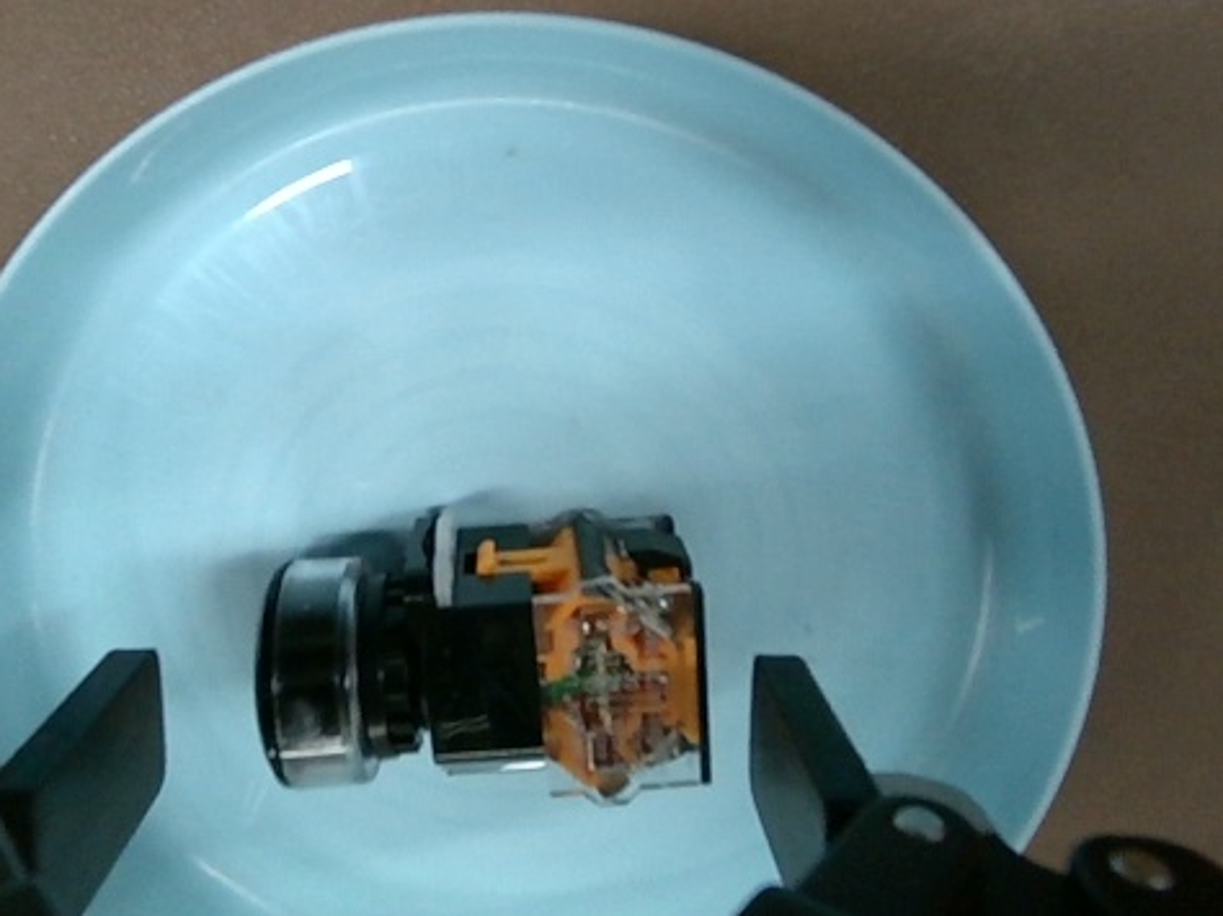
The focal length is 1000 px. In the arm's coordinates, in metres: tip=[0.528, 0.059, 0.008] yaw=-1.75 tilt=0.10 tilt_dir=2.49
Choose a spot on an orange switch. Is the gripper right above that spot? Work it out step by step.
Orange switch: at (499, 661)
Spot straight below the gripper: (456, 708)
Offset right in the image: about 0.009 m
Offset up in the image: about 0.018 m
Image right, in the arm's axes = (cos(yaw), sin(yaw)) = (cos(-1.75), sin(-1.75)) = (-0.178, -0.984)
Image up, in the arm's axes = (-sin(yaw), cos(yaw)) = (0.984, -0.178)
Move = offset right * image right + offset up * image up = 0.009 * (-0.178, -0.984) + 0.018 * (0.984, -0.178) = (0.016, -0.012) m
New position = tip + move = (0.528, 0.059) + (0.016, -0.012) = (0.544, 0.047) m
Length of the move = sqrt(0.016^2 + (-0.012)^2) = 0.02000 m
Lined up (within 0.02 m)? 0.02000 >= 0.02, so no
